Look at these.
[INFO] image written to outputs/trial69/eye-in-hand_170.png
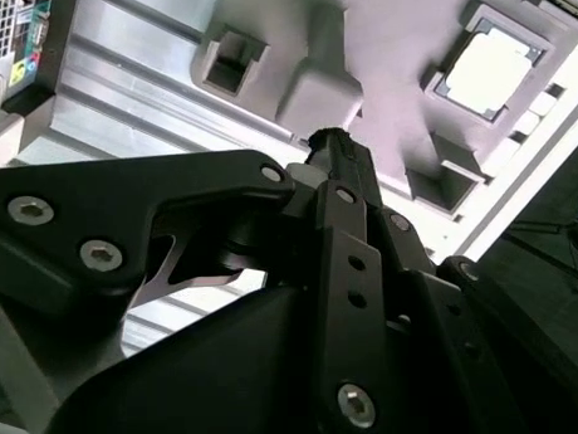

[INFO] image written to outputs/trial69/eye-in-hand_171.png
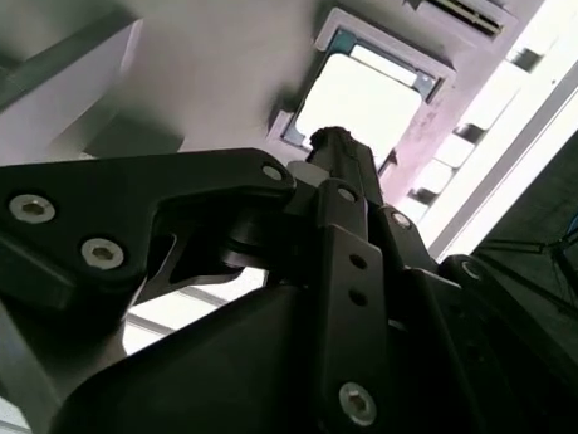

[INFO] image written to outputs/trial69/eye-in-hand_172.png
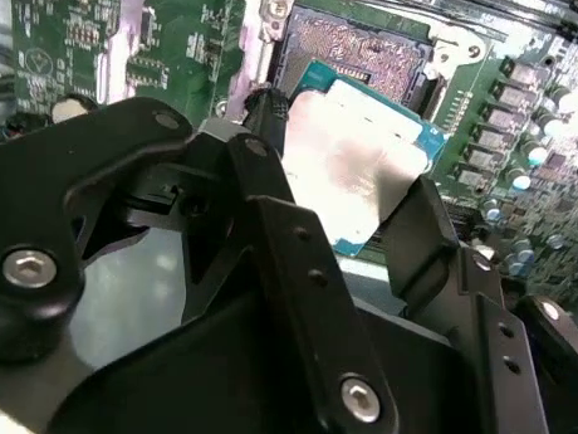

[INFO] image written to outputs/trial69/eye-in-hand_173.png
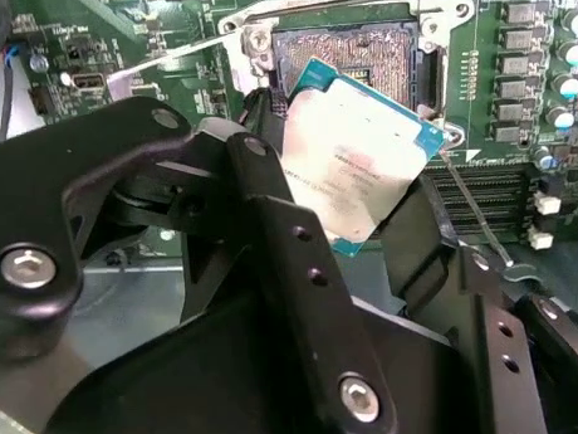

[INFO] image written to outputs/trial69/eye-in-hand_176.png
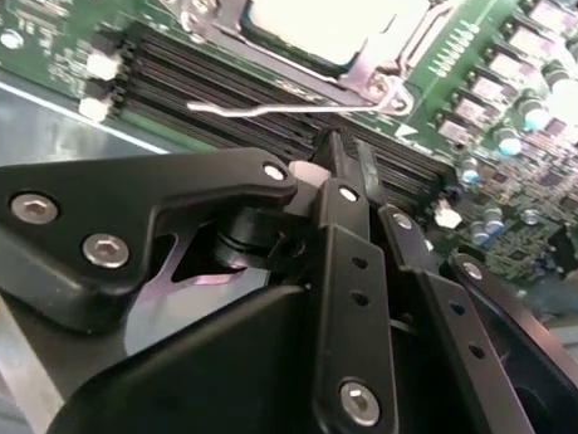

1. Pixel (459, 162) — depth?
0.208 metres
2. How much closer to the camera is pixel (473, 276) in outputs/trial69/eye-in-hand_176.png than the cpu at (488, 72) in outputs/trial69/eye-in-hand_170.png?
0.187 metres
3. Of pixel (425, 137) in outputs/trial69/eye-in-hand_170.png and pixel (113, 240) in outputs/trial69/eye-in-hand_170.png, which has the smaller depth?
pixel (113, 240) in outputs/trial69/eye-in-hand_170.png
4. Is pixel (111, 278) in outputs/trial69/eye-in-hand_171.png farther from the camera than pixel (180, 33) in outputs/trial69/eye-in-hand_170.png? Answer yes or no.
no
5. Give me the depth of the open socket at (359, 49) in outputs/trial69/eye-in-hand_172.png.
0.202 metres
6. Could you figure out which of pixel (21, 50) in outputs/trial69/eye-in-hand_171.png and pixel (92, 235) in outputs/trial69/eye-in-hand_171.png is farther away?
pixel (21, 50) in outputs/trial69/eye-in-hand_171.png
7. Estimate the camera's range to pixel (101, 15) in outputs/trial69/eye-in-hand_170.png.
0.327 metres
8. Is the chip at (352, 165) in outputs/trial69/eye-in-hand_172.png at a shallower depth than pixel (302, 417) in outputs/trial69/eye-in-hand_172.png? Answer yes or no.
no
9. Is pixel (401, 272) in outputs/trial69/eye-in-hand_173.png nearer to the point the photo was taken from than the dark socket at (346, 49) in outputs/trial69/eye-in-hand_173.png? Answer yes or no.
yes
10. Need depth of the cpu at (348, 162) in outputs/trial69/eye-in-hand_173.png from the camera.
0.149 metres
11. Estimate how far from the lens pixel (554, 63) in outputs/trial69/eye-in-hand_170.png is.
0.315 metres
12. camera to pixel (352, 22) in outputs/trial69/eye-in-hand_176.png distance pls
0.165 metres
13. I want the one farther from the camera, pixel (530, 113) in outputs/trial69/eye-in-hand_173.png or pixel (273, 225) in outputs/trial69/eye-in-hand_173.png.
pixel (530, 113) in outputs/trial69/eye-in-hand_173.png
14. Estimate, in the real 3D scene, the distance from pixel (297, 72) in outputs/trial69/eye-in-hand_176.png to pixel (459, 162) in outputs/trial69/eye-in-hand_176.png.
0.079 metres
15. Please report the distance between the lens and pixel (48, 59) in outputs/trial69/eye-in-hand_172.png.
0.219 metres
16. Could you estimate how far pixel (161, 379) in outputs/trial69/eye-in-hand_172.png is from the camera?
0.064 metres
